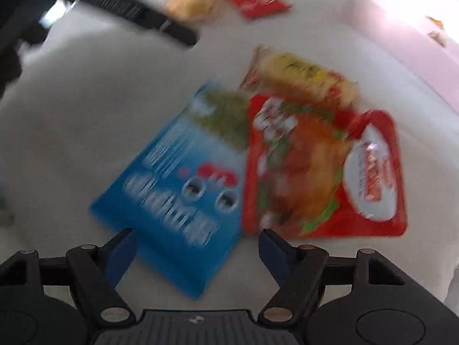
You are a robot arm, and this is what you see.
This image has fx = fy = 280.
Prompt: If you covered the left half of this photo with your hand, would most of the red chicken pouch still be visible?
(A) yes
(B) no
Response: A

Prompt: Reading the image from right to left, which do you come to first, the blue seaweed pack or the red chicken pouch?
(A) the blue seaweed pack
(B) the red chicken pouch
Response: B

